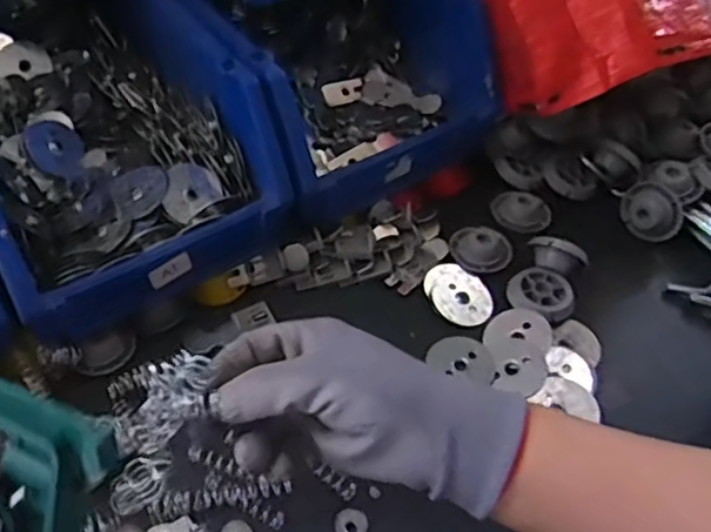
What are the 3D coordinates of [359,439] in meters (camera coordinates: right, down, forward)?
(0.001, 0.082, 0.342)

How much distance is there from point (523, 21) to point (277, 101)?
201 mm

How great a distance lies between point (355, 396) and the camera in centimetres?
33.0

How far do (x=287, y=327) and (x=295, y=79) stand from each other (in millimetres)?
289

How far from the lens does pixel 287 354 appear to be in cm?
36.9

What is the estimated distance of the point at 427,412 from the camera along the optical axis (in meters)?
0.340

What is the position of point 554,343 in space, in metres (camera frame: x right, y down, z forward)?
(0.141, 0.055, 0.529)

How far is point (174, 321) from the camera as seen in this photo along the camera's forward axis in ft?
1.693

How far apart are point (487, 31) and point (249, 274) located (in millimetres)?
265

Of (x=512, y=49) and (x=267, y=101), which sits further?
(x=512, y=49)

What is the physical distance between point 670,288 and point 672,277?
0.036 ft

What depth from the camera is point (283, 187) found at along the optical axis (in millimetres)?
499

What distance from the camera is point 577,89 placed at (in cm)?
55.1

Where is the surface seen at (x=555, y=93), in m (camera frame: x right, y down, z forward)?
(0.150, -0.131, 0.552)

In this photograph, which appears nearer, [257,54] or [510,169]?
[257,54]

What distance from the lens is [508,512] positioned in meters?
0.359

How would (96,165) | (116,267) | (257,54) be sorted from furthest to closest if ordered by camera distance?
(96,165) → (257,54) → (116,267)

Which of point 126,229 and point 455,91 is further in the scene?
point 455,91

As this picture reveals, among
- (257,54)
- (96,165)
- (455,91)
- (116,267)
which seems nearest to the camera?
(116,267)

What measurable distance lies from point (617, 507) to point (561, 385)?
0.148m

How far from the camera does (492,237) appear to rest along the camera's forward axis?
575 millimetres

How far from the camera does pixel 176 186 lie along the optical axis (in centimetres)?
50.1

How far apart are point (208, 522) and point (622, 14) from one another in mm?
452
